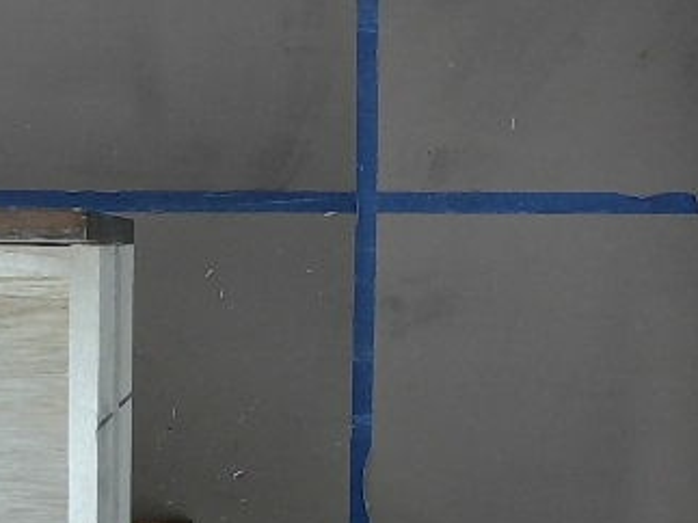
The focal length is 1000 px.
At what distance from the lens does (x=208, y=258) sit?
466 millimetres

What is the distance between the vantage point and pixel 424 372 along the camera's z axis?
1.564 ft

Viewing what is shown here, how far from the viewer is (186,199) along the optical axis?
46.3cm

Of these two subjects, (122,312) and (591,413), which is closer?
(122,312)

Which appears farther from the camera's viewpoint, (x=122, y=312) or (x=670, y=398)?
(x=670, y=398)

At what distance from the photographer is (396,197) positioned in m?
0.467

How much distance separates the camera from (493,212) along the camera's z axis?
18.50 inches

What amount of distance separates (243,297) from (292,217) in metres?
0.044

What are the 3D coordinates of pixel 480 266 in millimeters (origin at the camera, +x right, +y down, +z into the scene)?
(61, 3, 472)

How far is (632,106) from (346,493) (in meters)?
0.224

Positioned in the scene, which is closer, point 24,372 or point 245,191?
point 24,372

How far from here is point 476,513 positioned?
0.485 metres

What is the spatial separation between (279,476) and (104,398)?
0.602ft

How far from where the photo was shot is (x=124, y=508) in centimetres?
35.0

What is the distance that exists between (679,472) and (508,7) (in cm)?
23.4

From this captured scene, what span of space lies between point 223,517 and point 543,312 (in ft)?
0.597

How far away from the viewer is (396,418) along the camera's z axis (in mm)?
478

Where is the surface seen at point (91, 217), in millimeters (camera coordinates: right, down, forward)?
(-74, -13, 288)

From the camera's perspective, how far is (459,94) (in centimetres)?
46.3

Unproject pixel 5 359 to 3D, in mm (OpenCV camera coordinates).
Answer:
(-121, 34, 345)

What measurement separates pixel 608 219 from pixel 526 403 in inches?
3.70
